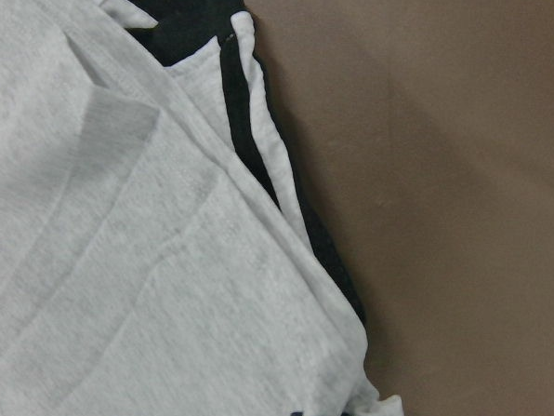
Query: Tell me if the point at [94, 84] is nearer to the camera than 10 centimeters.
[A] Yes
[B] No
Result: B
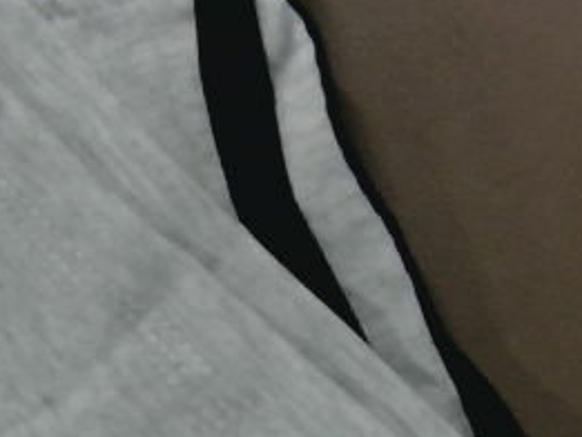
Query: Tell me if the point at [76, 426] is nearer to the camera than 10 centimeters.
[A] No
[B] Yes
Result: A
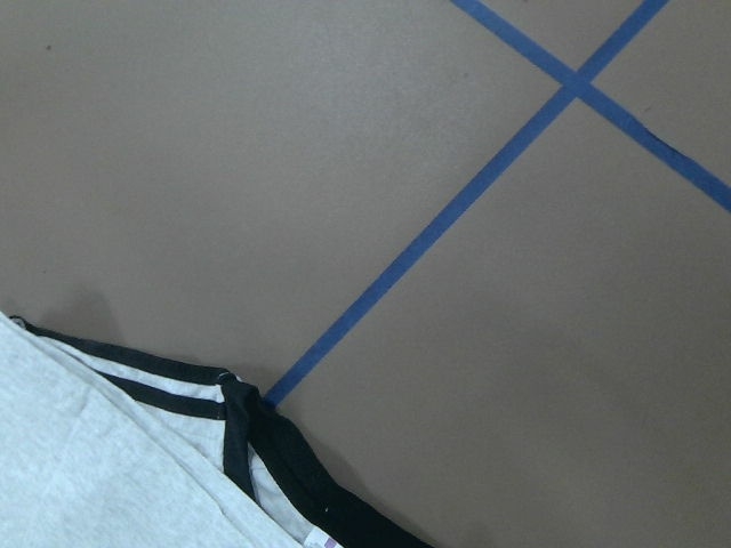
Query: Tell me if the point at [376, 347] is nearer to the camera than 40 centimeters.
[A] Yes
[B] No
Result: A
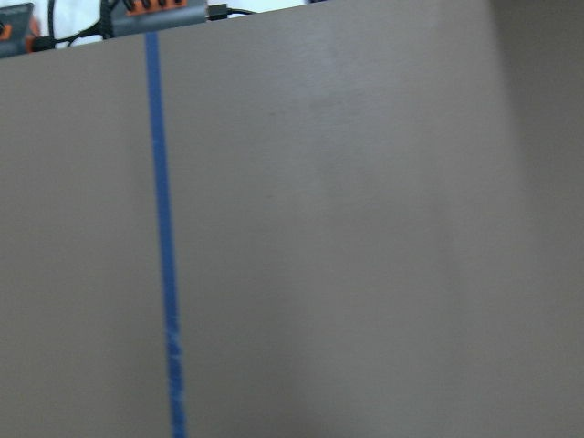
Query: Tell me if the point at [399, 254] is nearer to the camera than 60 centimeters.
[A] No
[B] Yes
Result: B
